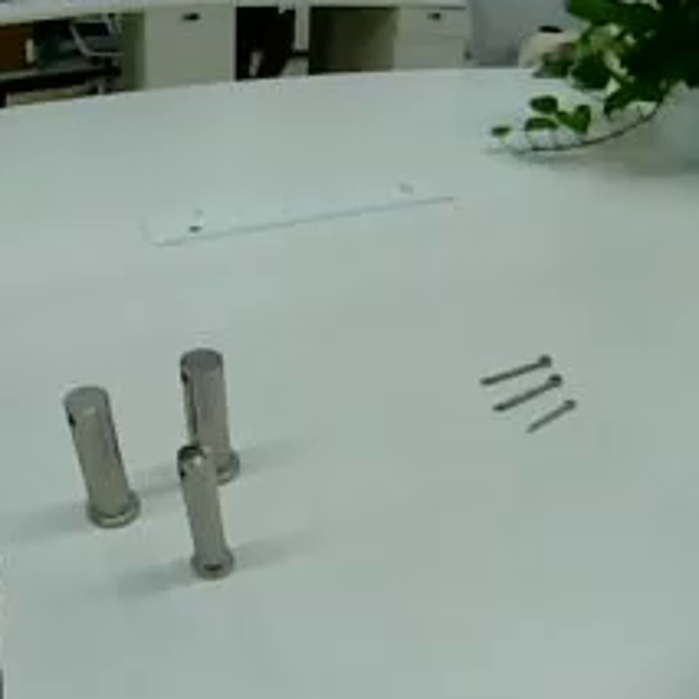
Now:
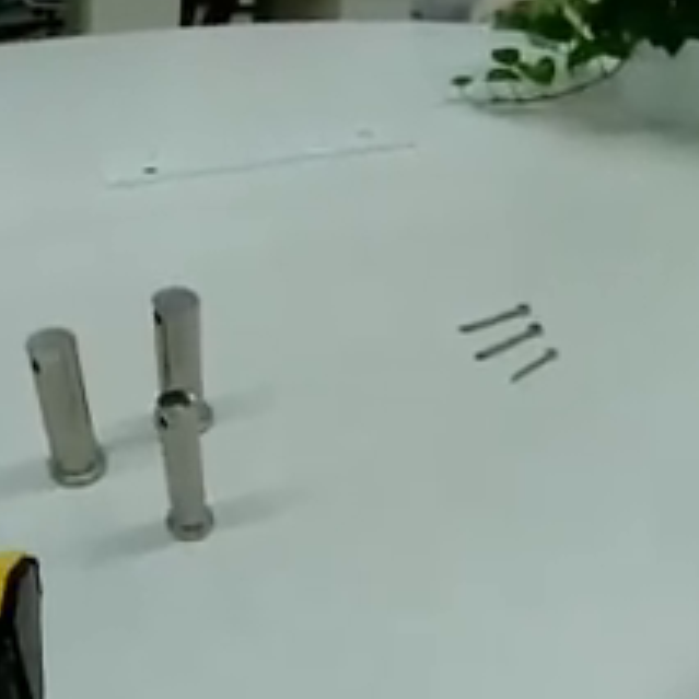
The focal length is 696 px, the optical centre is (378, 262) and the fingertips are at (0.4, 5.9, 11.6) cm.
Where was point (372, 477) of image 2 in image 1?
[390, 525]
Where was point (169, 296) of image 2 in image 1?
[195, 357]
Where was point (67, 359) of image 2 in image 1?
[100, 414]
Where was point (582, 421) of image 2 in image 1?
[599, 471]
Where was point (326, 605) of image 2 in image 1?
[341, 644]
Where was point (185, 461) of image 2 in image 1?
[205, 508]
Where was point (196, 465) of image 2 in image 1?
[215, 512]
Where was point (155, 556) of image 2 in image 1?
[181, 592]
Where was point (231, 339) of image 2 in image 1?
[255, 397]
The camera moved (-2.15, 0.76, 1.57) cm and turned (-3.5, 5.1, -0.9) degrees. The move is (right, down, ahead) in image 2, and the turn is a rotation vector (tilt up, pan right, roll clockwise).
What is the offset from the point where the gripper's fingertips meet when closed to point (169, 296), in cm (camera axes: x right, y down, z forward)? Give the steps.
Match in image 1: (195, 357)
Lens distortion: small
Corrected for the turn = (195, 357) rotated by (3.5, -5.1, 0.9) degrees = (127, 313)
Parallax in x = 127 - 169 = -42 px
Pixels from centre = 127 - 378 = -251 px
Depth = (focal length * move right - pixels from centre * move ahead) / parallax = (696 * (-2.15) - (-251) * 1.57) / (-42) = (-1496.4 - (-394.07)) / (-42) = -1102.33 / (-42) = 26.2 cm
Right of the camera ≈ -8.1 cm
Down from the camera ≈ 1.3 cm
From the fingertips = (right, down, depth) - fingertips = (-8.1, 1.3, 26.2) - (0.4, 5.9, 11.6) = (-8.5, -4.6, 14.6) cm
Would closing now pinch that exact spot? no
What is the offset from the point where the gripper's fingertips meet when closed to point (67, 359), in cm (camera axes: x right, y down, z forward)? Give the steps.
Match in image 1: (100, 414)
Lens distortion: noticeable, but triangulation still works here
Corrected for the turn = (100, 414) rotated by (3.5, -5.1, 0.9) degrees = (27, 370)
Parallax in x = 27 - 67 = -40 px
Pixels from centre = 27 - 378 = -351 px
Depth = (focal length * move right - pixels from centre * move ahead) / parallax = (696 * (-2.15) - (-351) * 1.57) / (-40) = (-1496.4 - (-551.07)) / (-40) = -945.33 / (-40) = 23.6 cm
Right of the camera ≈ -11.5 cm
Down from the camera ≈ 3.6 cm
From the fingertips = (right, down, depth) - fingertips = (-11.5, 3.6, 23.6) - (0.4, 5.9, 11.6) = (-11.9, -2.3, 12.0) cm
Would closing now pinch that exact spot? no
